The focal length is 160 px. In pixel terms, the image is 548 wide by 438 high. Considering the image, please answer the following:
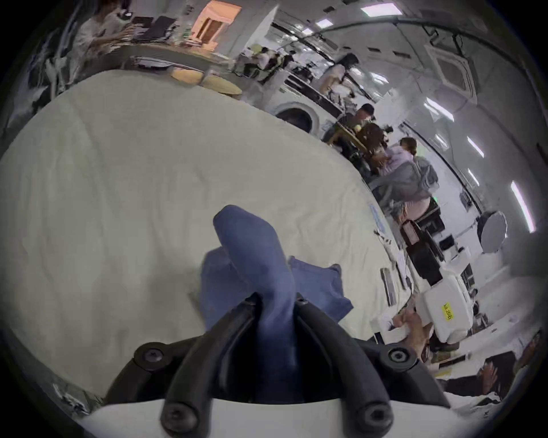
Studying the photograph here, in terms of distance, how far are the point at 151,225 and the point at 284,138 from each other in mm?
669

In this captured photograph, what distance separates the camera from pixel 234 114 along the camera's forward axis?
0.586m

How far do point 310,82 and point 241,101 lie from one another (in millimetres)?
1830

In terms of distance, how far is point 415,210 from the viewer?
1.463 meters

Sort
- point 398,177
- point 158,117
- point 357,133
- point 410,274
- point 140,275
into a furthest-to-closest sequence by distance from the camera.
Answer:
point 357,133 → point 398,177 → point 410,274 → point 158,117 → point 140,275

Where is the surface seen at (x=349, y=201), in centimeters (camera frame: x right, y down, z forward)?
(34.3, -8.4, 68.9)

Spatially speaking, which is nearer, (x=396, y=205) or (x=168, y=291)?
(x=168, y=291)

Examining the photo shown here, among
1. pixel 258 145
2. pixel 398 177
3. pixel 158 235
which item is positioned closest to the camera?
pixel 158 235

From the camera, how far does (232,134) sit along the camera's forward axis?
479mm

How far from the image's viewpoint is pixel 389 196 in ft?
4.132

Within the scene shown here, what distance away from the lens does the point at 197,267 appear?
0.227 metres

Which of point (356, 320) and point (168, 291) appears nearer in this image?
point (168, 291)

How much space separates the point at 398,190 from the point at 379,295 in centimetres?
119.1

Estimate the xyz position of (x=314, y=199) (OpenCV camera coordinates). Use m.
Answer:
(0.131, -0.067, 0.520)

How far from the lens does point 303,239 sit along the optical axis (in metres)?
0.387

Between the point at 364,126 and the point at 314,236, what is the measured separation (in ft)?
4.951

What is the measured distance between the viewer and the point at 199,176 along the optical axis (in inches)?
12.46

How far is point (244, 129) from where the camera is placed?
0.543 m

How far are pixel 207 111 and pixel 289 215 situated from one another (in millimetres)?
489

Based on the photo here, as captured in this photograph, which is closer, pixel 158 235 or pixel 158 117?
pixel 158 235

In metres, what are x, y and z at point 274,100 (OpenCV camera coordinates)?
(-0.001, -0.907, 1.026)

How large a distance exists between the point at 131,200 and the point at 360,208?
2.746 feet

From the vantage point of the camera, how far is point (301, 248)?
0.370 meters
